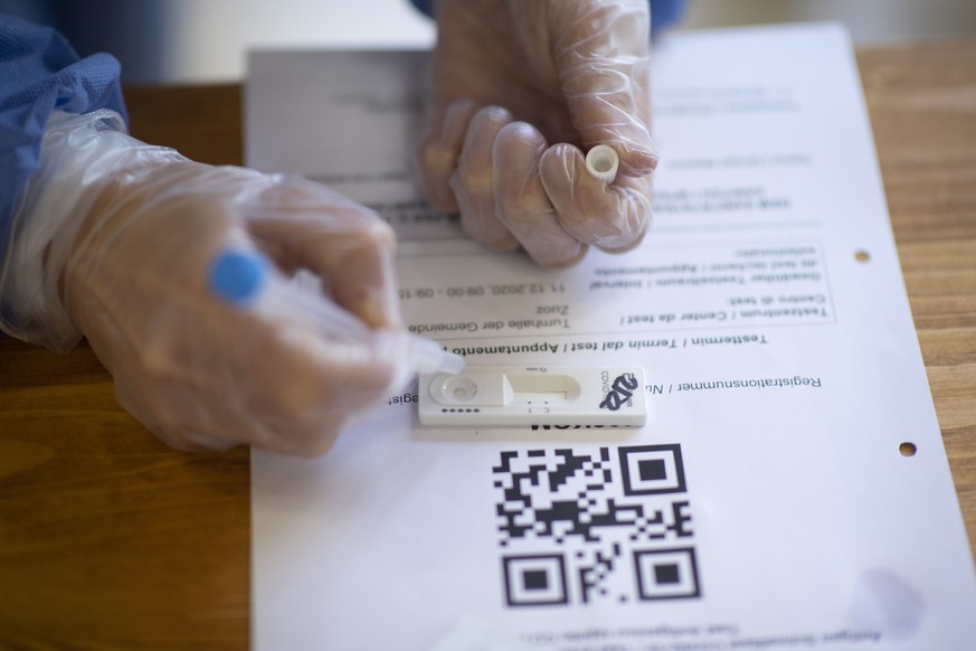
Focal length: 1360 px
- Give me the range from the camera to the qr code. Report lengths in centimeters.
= 40.5
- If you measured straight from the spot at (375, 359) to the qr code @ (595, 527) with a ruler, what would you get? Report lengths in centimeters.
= 8.6
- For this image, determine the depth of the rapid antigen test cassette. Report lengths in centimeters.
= 42.3
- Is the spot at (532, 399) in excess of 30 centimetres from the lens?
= Yes.
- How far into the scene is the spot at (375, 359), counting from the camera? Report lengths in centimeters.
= 37.6
